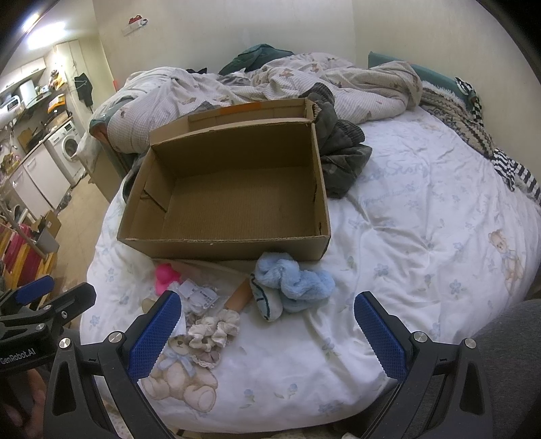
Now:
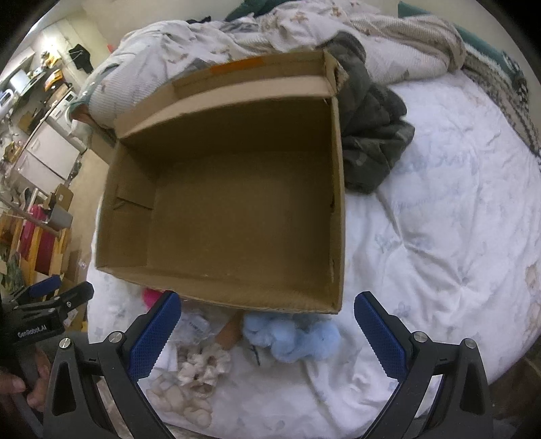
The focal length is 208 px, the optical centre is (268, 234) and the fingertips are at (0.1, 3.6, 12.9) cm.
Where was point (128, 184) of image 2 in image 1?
[153, 183]
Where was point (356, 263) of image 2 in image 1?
[337, 239]
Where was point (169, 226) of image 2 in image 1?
[182, 223]
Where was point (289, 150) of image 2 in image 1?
[280, 167]
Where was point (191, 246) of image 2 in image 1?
[202, 236]
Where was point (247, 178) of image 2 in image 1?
[248, 186]
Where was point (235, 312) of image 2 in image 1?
[242, 282]
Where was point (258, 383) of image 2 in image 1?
[266, 345]
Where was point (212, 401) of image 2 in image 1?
[218, 372]
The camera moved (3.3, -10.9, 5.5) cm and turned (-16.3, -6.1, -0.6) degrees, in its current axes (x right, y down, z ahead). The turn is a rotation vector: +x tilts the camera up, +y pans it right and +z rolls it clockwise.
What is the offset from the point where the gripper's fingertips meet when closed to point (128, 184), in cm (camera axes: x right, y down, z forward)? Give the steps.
In image 1: (153, 183)
Lens distortion: large, but it mostly cancels out here
With the camera's turn undone = (153, 183) rotated by (16.3, 6.1, 0.6) degrees = (170, 117)
Disparity in y = 117 − 184 = -67 px
Pixels from centre = 117 − 234 = -117 px
Depth = (focal length × move down − pixels from centre × move ahead) / disparity = (208 × (-10.9) − (-117) × 5.5) / (-67) = (-2267.2 − (-643.5)) / (-67) = -1623.7 / (-67) = 24.2 cm
Right of the camera ≈ -19.9 cm
Down from the camera ≈ -7.1 cm
Offset = (right, down, depth) − fingertips = (-19.9, -7.1, 24.2) − (0.1, 3.6, 12.9) = (-20.0, -10.7, 11.3) cm
Between the fingers? no
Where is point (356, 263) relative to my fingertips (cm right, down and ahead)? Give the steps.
In image 1: (337, 239)
Lens distortion: small
With the camera's turn undone = (337, 239) rotated by (16.3, 6.1, 0.6) degrees = (366, 178)
Disparity in y = 178 − 263 = -85 px
Pixels from centre = 178 − 234 = -56 px
Depth = (focal length × move down − pixels from centre × move ahead) / disparity = (208 × (-10.9) − (-56) × 5.5) / (-85) = (-2267.2 − (-308)) / (-85) = -1959.2 / (-85) = 23.0 cm
Right of the camera ≈ 10.5 cm
Down from the camera ≈ 3.5 cm
Offset = (right, down, depth) − fingertips = (10.5, 3.5, 23.0) − (0.1, 3.6, 12.9) = (10.4, -0.1, 10.1) cm
Between the fingers? no
